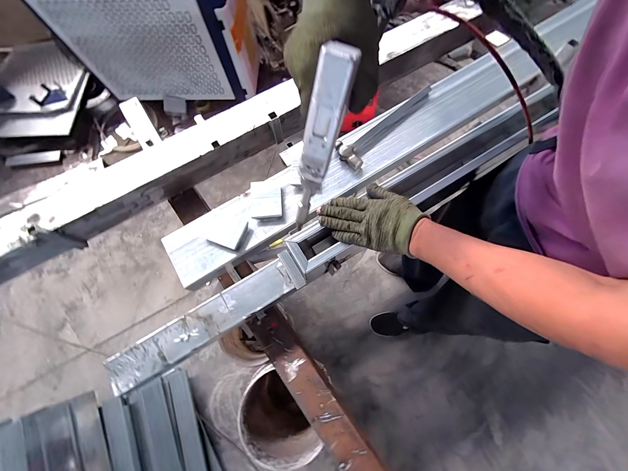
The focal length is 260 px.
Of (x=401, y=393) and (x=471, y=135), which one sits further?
(x=401, y=393)

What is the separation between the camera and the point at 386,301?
129.3 centimetres

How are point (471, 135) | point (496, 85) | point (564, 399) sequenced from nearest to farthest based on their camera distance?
point (471, 135) < point (496, 85) < point (564, 399)

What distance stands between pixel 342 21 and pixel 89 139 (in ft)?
6.152

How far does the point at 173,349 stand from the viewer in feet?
1.839

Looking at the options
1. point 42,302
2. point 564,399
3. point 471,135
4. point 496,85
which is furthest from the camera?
point 42,302

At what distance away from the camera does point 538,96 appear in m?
0.604

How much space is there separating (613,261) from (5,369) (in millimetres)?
2042

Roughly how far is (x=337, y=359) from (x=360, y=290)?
337 mm

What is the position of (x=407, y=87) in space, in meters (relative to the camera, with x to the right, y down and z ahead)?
(0.595, -0.937, 1.676)

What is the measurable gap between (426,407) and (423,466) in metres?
0.222

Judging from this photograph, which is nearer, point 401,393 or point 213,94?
point 401,393

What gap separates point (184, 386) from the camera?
1.223 meters

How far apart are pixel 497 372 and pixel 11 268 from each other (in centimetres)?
174.8

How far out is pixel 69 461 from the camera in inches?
51.02

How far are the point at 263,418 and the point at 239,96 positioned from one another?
1671 millimetres

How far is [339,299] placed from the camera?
131.8cm

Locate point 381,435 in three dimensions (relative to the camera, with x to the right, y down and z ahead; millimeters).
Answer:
(296, 871, 1150)

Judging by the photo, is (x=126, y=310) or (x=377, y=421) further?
(x=126, y=310)

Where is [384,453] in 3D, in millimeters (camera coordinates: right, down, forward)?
(301, 932, 1126)

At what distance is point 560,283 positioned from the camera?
276 mm

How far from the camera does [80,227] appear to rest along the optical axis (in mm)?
666

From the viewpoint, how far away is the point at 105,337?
124.0 cm
